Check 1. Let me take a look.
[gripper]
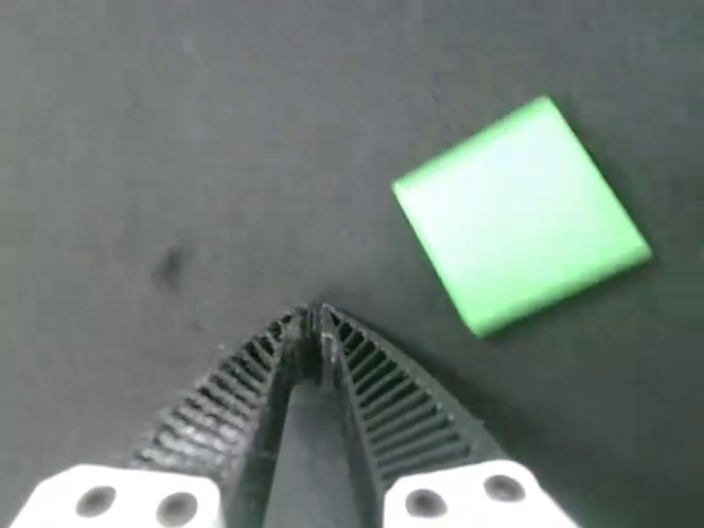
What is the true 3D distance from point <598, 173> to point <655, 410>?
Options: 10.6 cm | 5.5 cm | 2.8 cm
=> 5.5 cm
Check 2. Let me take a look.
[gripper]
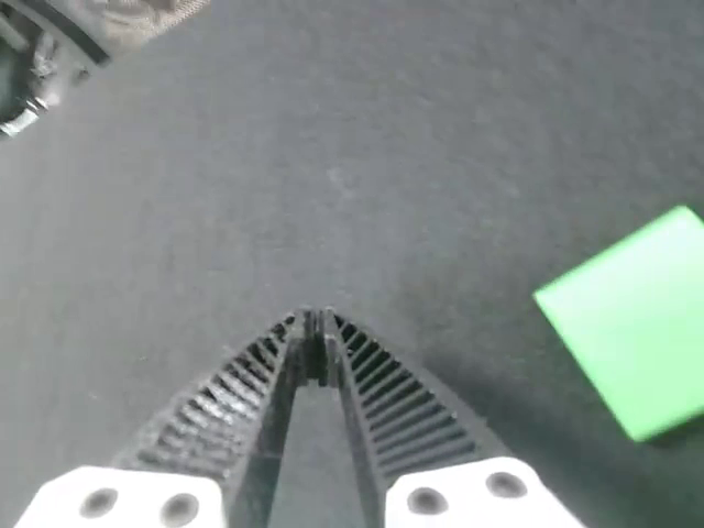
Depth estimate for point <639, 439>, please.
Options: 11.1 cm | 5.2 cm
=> 11.1 cm
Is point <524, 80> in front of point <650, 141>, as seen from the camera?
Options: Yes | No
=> No
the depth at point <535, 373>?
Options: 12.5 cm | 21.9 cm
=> 12.5 cm
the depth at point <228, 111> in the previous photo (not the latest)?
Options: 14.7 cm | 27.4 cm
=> 14.7 cm
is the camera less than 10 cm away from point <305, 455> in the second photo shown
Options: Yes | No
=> No
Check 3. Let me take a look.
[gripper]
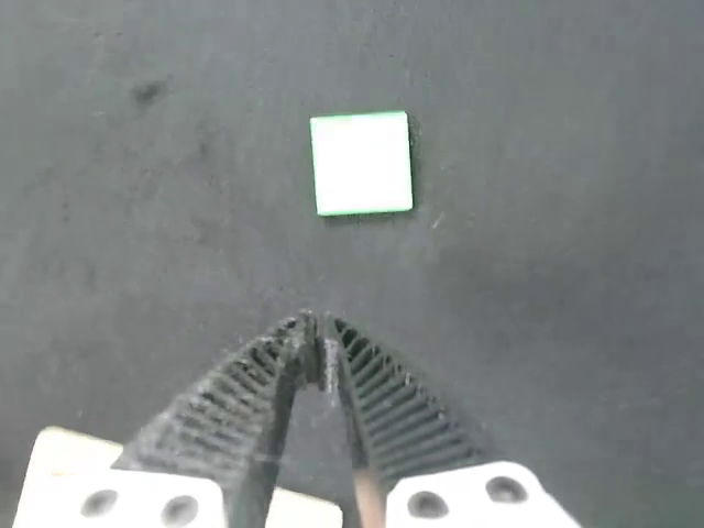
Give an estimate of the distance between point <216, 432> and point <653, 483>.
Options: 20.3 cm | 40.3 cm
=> 20.3 cm
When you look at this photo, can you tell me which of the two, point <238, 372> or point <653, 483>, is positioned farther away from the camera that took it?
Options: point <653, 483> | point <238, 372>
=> point <653, 483>
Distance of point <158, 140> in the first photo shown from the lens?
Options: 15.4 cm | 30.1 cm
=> 15.4 cm
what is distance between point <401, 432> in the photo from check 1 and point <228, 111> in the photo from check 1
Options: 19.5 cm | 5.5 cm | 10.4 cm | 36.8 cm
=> 10.4 cm
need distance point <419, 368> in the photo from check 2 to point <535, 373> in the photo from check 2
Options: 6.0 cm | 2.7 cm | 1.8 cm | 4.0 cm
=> 4.0 cm
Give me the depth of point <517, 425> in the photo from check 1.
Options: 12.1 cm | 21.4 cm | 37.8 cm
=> 12.1 cm
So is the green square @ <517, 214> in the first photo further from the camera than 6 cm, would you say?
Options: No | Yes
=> Yes
